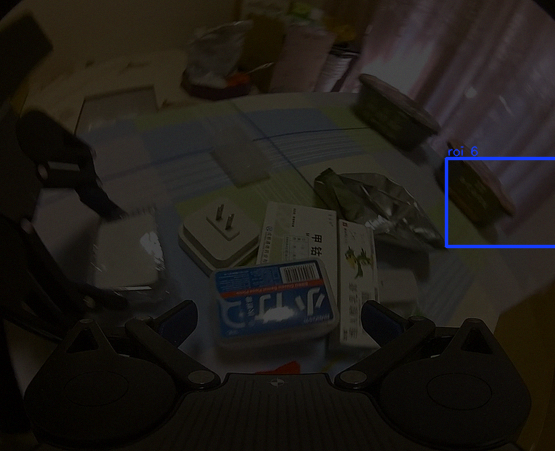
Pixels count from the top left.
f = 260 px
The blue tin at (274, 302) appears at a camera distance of 152mm.
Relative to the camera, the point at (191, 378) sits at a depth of 57mm.
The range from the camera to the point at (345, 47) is 1086mm.
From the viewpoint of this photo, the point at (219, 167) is 277mm away.
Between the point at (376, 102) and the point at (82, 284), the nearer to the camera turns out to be the point at (82, 284).
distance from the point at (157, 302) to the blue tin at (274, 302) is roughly 88mm
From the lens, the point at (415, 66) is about 985mm away.
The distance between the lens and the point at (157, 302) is 173mm.
